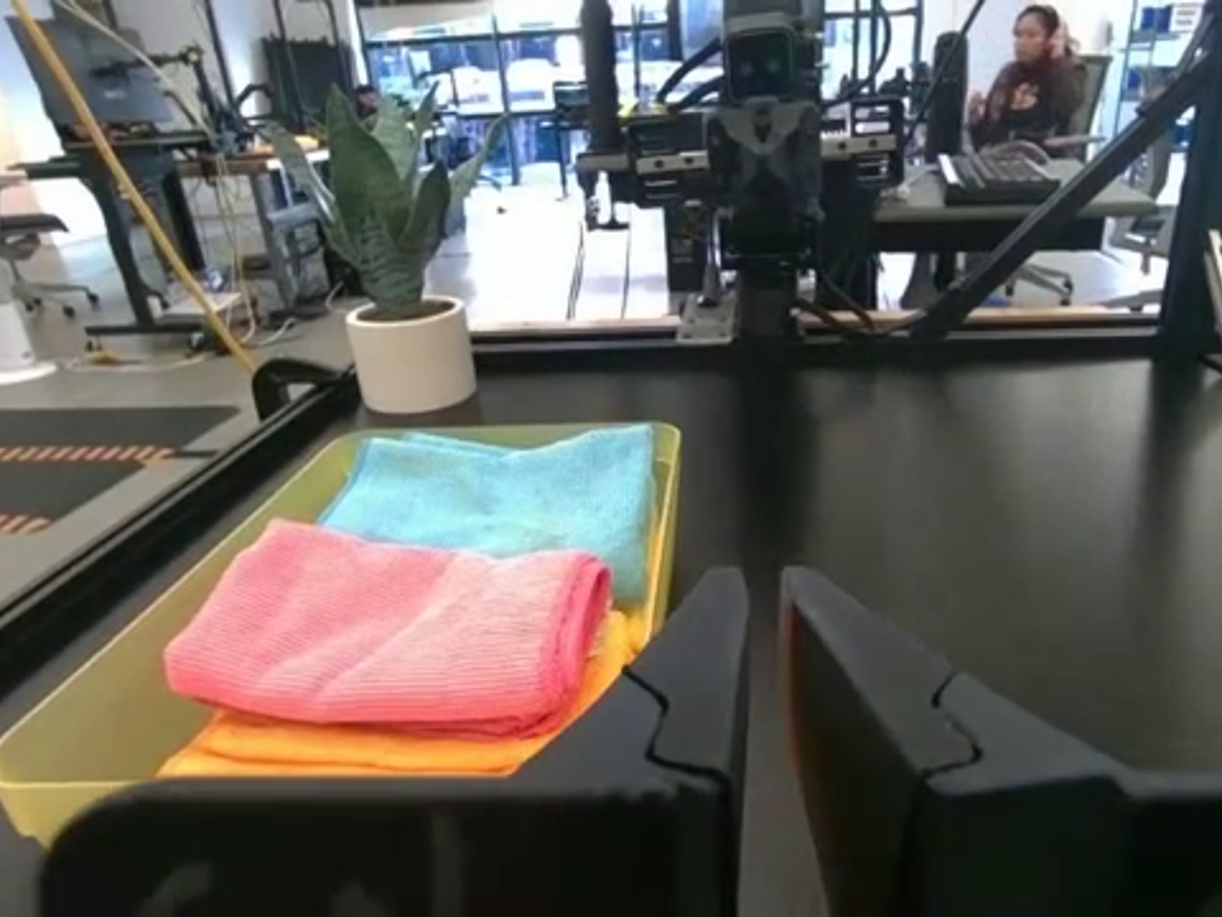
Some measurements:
The pink towel at (352, 632) and the sky blue towel at (441, 492) sit about 11 centimeters from each other.
The estimate for the length of the pink towel at (352, 632) is 14 centimeters.
Measured from the camera, the farther of the pink towel at (352, 632) and the sky blue towel at (441, 492) is the sky blue towel.
